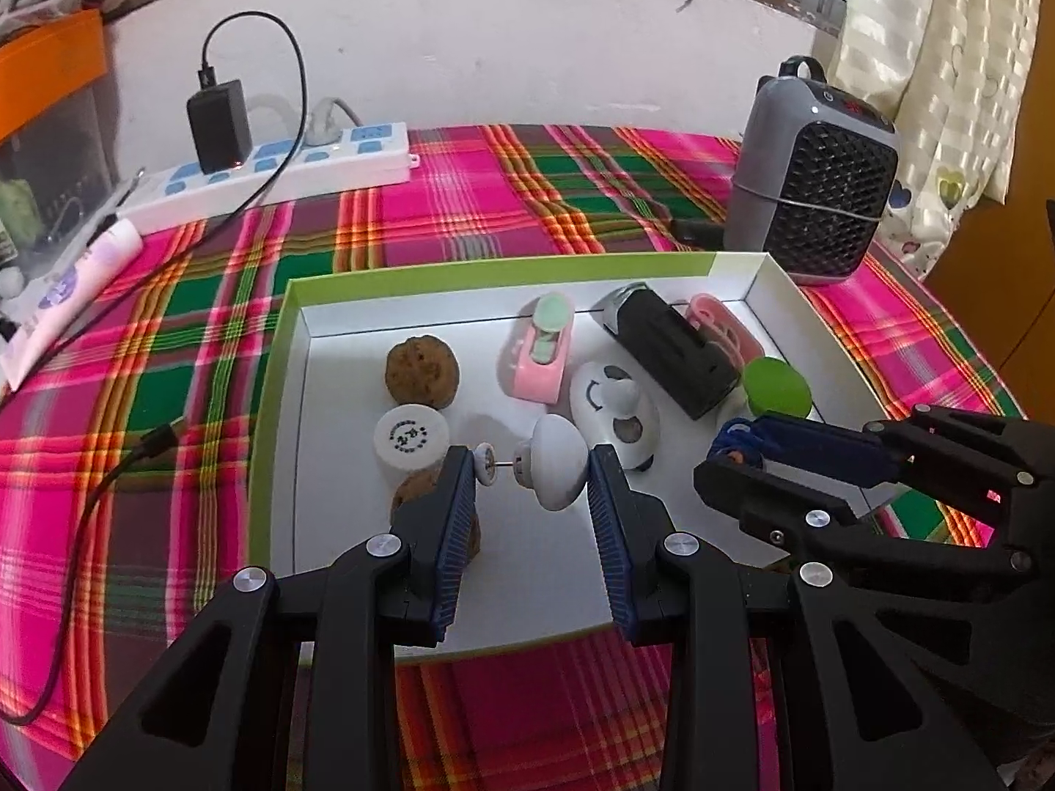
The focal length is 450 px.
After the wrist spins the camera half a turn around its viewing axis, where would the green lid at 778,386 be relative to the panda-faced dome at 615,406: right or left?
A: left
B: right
A
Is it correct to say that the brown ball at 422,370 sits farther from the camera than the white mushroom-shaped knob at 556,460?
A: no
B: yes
B
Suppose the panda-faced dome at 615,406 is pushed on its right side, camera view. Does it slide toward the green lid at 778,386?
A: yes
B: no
B
